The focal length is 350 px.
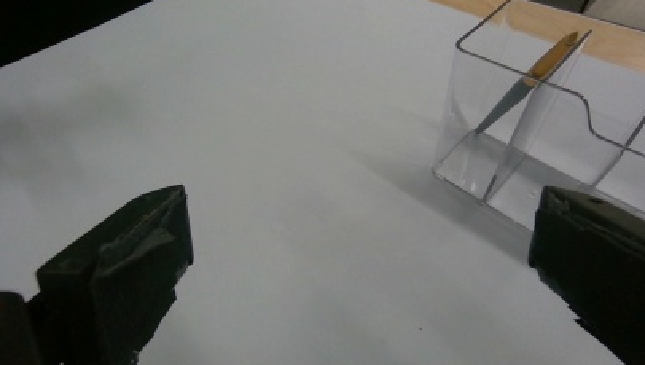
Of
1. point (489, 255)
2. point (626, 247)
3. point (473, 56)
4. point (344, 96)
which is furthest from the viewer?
point (344, 96)

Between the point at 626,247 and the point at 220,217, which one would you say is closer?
the point at 626,247

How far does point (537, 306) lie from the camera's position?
0.617ft

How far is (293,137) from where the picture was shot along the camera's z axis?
0.286 m

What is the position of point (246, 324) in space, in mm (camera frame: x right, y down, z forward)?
(-45, 83, 202)

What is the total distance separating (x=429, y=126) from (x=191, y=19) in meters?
0.327

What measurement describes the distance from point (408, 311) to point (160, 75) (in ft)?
1.087

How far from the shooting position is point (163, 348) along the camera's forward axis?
200mm

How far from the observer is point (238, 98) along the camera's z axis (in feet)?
1.067

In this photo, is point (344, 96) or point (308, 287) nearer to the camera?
point (308, 287)

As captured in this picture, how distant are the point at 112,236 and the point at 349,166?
0.208 metres

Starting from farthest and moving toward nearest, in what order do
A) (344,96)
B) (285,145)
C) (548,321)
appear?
(344,96)
(285,145)
(548,321)

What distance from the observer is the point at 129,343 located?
0.064 meters

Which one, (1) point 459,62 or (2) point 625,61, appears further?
(2) point 625,61

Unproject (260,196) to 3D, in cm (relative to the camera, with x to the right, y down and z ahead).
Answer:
(-4.6, 1.0, 25.5)

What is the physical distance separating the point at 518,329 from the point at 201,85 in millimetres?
327

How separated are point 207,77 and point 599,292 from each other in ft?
1.159

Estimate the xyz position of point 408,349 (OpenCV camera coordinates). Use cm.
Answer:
(4.6, 8.9, 18.4)

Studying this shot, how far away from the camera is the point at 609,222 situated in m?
0.069

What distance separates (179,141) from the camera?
30.1cm

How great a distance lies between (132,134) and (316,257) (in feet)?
0.690

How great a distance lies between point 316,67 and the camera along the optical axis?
0.339 metres

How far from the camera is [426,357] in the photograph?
0.181 m
